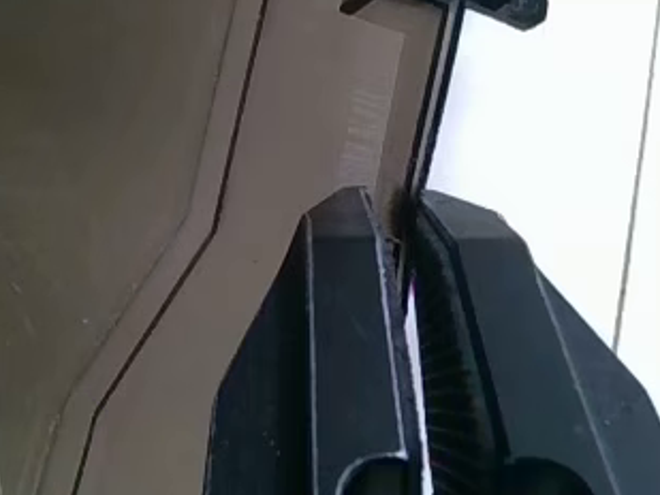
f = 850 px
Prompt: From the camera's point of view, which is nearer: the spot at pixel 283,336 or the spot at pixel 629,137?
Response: The spot at pixel 283,336

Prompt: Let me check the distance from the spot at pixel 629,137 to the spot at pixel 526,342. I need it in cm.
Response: ~16.6 centimeters

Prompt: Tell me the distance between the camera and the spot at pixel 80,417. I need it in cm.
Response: ~11.8 centimeters

